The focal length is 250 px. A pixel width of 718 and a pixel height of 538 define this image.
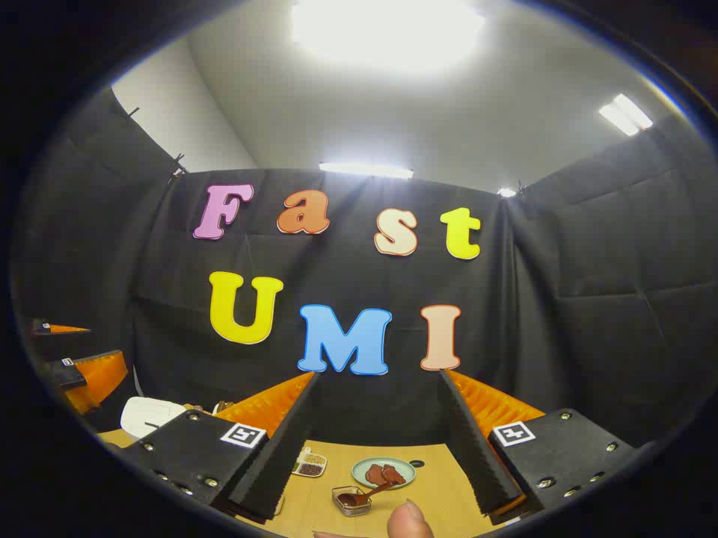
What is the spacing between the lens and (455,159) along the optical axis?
239.7 cm

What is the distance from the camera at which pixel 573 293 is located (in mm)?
574

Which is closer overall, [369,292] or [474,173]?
[369,292]

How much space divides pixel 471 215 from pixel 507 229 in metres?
0.20

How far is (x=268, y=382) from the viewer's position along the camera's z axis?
810 mm

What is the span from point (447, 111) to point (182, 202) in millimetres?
2305

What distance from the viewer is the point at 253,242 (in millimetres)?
947

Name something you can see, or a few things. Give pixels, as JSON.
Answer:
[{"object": "small glass bowl", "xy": [351, 501]}, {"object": "green plate", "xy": [361, 474]}]

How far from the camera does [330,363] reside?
0.85 metres

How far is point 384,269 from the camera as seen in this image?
96.2 cm

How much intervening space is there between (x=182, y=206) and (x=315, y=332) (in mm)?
966

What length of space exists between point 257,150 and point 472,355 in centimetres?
328.3

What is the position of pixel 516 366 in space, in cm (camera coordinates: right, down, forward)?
(62.3, 44.6, 73.2)

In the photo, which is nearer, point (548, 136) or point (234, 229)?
point (234, 229)

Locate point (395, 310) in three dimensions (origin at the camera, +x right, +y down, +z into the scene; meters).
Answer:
(0.141, 0.184, 0.916)

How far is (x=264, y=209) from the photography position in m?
1.00

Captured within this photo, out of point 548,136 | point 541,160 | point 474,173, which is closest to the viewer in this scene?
point 548,136

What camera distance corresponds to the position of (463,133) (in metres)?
1.95
